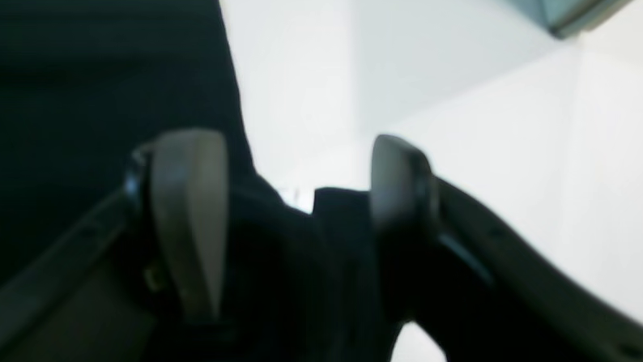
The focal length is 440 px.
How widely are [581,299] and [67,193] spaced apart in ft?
0.57

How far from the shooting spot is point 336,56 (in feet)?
0.76

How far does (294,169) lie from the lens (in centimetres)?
20.5

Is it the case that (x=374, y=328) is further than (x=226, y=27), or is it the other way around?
(x=226, y=27)

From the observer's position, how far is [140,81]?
19.6 cm

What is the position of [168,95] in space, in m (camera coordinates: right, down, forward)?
(-0.069, -0.038, 0.198)

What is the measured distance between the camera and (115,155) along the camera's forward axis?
183mm

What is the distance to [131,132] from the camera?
0.19m

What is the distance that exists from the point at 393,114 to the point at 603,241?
132 millimetres

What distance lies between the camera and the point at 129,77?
195 millimetres

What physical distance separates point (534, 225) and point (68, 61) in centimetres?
23.6

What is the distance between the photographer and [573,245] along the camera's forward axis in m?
0.24

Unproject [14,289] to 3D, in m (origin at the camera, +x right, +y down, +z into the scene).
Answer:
(-0.047, 0.017, 0.064)

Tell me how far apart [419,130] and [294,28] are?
0.08 meters

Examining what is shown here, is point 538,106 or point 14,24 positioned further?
point 538,106

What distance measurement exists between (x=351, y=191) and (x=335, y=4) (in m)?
0.11

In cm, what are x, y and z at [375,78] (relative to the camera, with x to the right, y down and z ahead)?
(2.7, -5.3, 23.6)

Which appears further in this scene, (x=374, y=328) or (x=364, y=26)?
(x=364, y=26)

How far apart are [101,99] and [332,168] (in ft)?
0.35

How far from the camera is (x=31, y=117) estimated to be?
0.580 ft

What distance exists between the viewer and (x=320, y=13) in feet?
0.79
